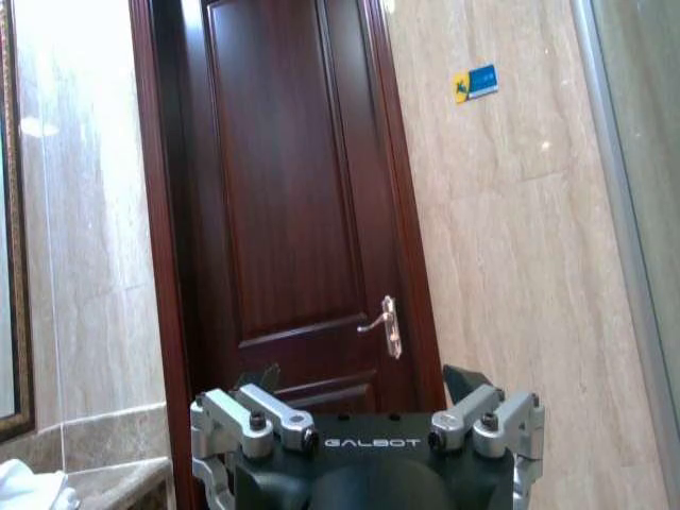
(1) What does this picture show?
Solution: A robot gripper's camera looks toward a closed dark wooden door set in a wall of beige stone-like panels.
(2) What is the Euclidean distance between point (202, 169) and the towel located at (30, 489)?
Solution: approx. 79.6 centimetres
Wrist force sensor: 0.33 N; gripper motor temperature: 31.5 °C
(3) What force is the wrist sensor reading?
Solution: The wrist force sensor reads 0.33 N.
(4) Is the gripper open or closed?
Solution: The gripper is open, with its two fingers spread apart.
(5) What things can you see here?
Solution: I can see a wooden door with a metal handle, a blue and yellow sign on the wall, part of a framed mirror or picture, a stone counter, white cloth and the gripper.
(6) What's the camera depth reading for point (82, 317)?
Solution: approx. 114.9 centimetres
